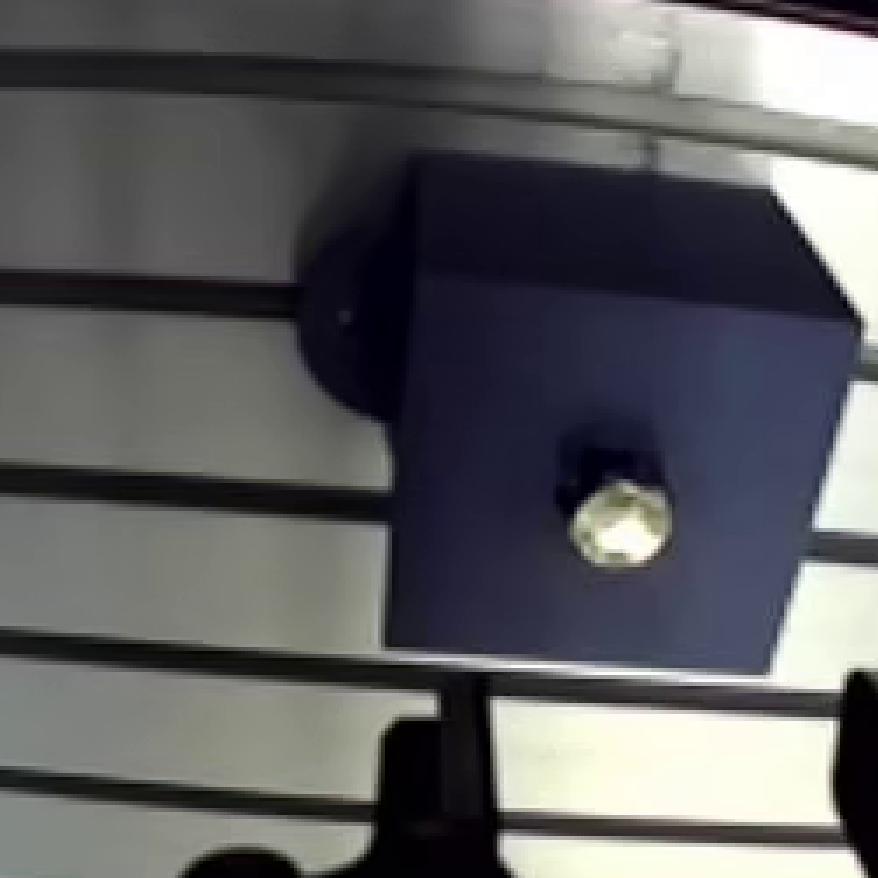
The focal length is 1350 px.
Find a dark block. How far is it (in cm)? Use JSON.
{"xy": [634, 323], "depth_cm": 21.0}
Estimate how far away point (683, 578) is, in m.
0.24
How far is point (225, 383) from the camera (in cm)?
29.4
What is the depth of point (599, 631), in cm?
24.5
